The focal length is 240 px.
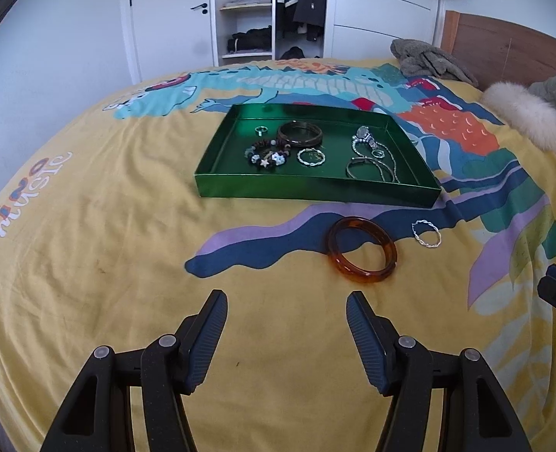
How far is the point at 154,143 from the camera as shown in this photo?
1.220 feet

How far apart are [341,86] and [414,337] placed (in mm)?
643

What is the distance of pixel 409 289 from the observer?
0.20 meters

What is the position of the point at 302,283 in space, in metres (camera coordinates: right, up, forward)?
(0.021, -0.050, 0.202)

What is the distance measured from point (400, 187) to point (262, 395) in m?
0.25

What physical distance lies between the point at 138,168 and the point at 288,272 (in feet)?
0.95

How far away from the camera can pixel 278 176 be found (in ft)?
0.82

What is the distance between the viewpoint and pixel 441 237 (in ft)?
0.77

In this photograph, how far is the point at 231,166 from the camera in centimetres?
31.5

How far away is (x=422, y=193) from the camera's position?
0.25 m

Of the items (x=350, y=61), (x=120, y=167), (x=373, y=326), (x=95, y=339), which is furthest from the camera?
(x=350, y=61)

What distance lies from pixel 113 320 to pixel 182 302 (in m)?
0.08

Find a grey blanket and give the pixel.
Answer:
[428,59]

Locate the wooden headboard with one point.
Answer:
(513, 53)

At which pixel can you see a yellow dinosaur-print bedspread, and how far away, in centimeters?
[127, 239], 23.7 centimeters

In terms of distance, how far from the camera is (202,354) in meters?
0.08

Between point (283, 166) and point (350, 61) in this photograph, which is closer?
point (283, 166)

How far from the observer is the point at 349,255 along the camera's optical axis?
0.22 meters

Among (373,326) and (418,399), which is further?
(373,326)

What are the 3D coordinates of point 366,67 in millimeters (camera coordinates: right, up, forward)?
(400, 741, 870)
